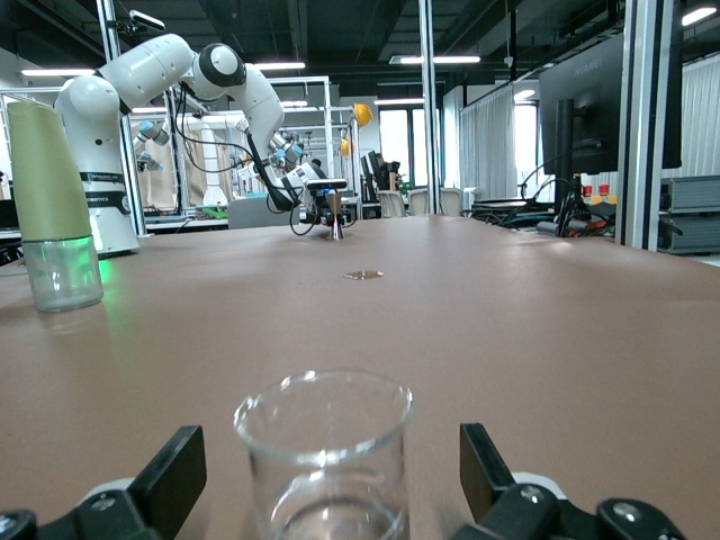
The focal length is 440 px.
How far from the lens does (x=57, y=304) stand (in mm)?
505

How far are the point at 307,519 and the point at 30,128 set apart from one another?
53.3cm

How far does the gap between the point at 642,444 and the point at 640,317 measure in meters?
0.206

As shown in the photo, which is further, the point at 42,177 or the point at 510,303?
the point at 42,177

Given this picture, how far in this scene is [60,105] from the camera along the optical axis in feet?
2.989

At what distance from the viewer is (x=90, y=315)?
0.484 meters

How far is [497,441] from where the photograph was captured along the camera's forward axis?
203 millimetres

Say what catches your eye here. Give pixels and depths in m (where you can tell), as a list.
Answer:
- beaker [323, 457]
- bottle [50, 201]: 0.491 m

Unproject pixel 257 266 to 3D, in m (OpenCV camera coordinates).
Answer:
(-0.186, -0.010, 0.768)

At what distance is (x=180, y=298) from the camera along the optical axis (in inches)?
21.43

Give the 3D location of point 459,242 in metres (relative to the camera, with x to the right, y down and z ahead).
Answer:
(0.204, -0.062, 0.920)

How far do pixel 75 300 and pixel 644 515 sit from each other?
583 millimetres

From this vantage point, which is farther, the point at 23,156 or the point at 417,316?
the point at 23,156

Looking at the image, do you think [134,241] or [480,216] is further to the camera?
[480,216]

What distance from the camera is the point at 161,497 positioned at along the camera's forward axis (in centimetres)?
11.6

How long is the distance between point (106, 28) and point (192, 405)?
70.54 inches

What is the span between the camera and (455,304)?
446 millimetres

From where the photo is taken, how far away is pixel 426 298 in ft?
1.555
